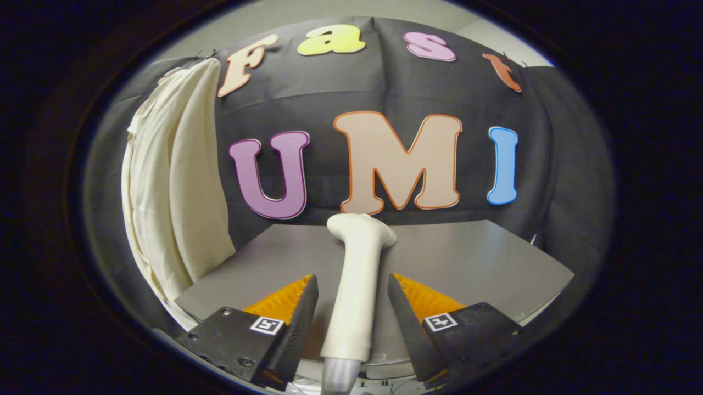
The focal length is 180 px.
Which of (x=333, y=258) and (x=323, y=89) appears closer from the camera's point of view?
(x=333, y=258)

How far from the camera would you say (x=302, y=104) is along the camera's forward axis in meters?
0.394

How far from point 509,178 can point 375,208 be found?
482mm

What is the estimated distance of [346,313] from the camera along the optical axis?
0.114 metres

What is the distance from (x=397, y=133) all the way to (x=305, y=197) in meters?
0.313

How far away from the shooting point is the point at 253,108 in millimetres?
396

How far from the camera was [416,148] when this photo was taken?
418mm

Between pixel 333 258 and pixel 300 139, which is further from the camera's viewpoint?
pixel 300 139

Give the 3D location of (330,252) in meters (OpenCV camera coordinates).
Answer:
(-0.040, 0.086, 0.273)

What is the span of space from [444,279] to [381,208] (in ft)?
0.999

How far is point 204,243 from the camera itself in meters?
0.169

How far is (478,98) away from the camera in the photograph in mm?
362

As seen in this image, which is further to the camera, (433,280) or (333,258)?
(333,258)

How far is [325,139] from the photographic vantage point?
42.1 centimetres

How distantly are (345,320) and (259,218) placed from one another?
0.527 metres

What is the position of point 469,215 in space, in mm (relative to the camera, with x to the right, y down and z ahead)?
(358, 38, 487)

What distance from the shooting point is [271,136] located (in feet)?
1.401

